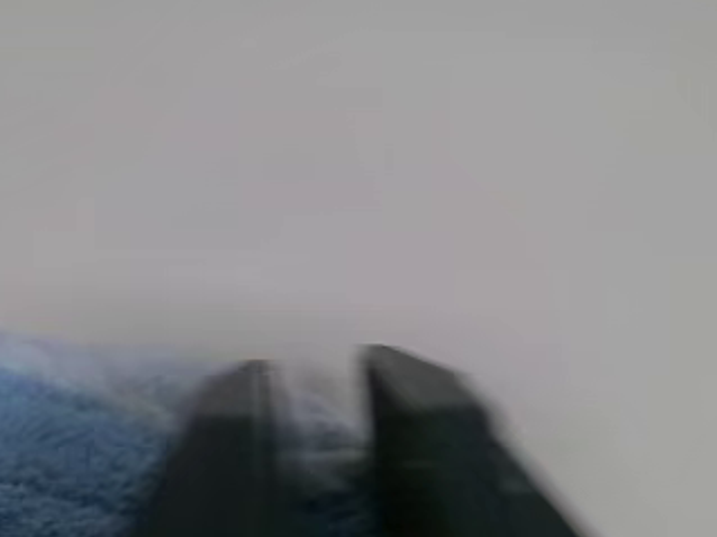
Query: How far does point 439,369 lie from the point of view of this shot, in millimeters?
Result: about 87 millimeters
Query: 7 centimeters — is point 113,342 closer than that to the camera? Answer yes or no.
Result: no
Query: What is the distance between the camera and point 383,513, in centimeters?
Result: about 8.1 centimeters
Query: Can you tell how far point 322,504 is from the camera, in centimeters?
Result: about 8.9 centimeters
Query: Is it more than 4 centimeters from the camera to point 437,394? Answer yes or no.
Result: yes
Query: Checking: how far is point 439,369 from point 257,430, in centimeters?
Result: about 2.0 centimeters
